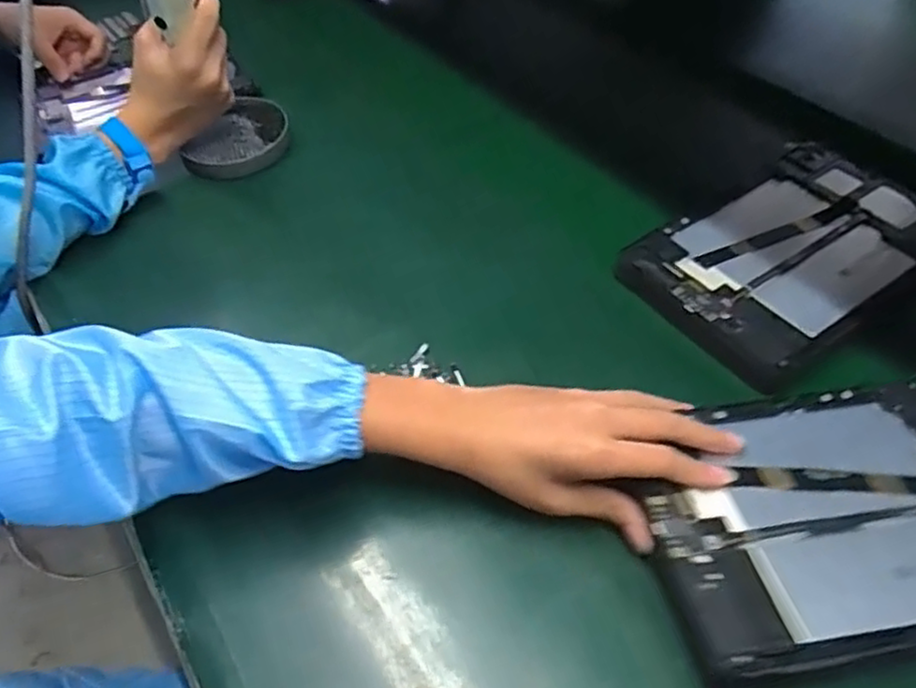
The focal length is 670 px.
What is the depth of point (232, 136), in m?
0.699
